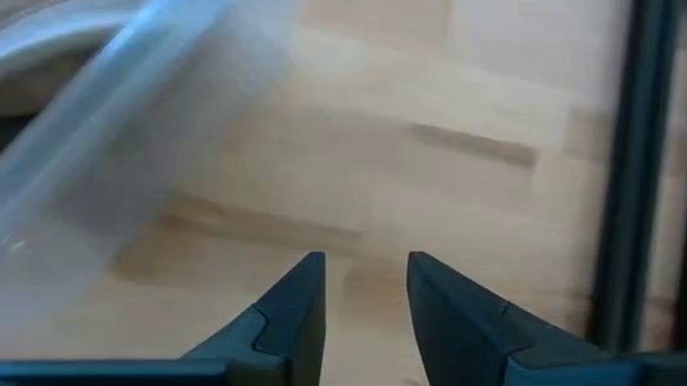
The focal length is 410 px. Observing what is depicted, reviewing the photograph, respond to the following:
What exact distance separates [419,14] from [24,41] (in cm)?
24.7

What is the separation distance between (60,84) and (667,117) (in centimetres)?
38.6

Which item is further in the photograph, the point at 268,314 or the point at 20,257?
the point at 20,257

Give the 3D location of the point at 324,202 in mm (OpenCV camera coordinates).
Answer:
(-12, 6, 258)

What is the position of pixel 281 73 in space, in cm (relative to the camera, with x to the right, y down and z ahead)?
(-4.0, -7.7, 26.7)

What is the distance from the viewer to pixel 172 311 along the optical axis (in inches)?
9.63

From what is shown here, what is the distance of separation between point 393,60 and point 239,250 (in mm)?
156

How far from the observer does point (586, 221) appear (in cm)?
26.4

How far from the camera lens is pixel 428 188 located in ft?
0.859

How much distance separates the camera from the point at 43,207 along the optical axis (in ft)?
0.814

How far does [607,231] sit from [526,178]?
62 mm

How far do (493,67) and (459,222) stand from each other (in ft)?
0.344

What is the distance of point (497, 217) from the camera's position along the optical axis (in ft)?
0.858

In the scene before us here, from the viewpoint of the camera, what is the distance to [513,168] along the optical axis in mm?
266

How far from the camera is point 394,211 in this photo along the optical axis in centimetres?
25.9

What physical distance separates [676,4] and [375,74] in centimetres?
19.7

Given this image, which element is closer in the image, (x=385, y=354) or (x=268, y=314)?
(x=268, y=314)

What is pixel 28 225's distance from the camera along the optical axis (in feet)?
0.807

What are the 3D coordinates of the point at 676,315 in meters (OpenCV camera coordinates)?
(0.209, 0.077, 0.258)

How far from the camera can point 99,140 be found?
0.835 feet
